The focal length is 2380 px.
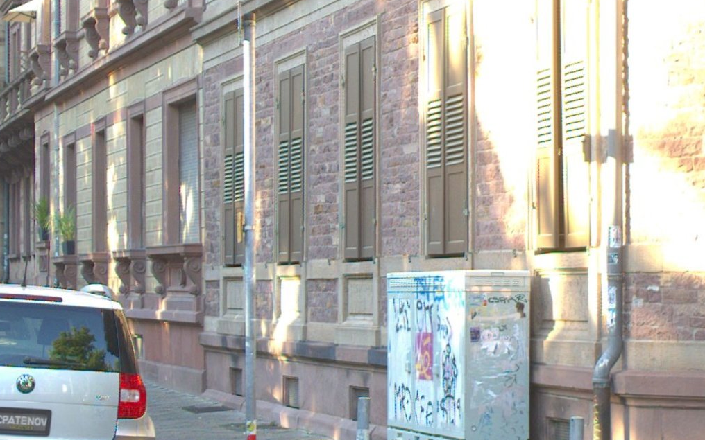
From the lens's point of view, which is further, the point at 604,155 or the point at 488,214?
the point at 488,214

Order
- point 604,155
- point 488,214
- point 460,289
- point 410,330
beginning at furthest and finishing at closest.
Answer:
point 410,330 → point 488,214 → point 460,289 → point 604,155

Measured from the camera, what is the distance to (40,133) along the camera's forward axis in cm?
5152

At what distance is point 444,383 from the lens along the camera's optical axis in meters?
17.9

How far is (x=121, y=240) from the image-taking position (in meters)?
38.0

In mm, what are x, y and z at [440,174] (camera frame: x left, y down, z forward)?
(-745, -379, 20212)

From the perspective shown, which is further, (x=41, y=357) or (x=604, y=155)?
(x=604, y=155)

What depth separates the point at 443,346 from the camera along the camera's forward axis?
18.0 metres

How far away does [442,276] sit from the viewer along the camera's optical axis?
18229 mm

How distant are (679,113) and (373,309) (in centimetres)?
760

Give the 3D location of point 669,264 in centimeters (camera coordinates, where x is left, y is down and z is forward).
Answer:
(-205, 29, 1540)

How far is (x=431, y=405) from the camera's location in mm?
18208

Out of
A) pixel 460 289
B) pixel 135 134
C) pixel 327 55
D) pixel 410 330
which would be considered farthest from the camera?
pixel 135 134

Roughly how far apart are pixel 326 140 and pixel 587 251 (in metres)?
7.85

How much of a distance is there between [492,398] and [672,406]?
6.51ft

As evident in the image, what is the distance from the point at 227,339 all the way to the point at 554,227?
1179 cm

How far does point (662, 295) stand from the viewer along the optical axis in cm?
1535

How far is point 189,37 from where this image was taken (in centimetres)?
3132

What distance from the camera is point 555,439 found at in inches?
683

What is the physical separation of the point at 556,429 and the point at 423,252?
3.82m

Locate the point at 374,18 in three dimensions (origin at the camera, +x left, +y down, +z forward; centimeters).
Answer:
(-20, -189, 2250)

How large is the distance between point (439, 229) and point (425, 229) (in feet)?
1.84

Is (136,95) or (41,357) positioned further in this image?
(136,95)
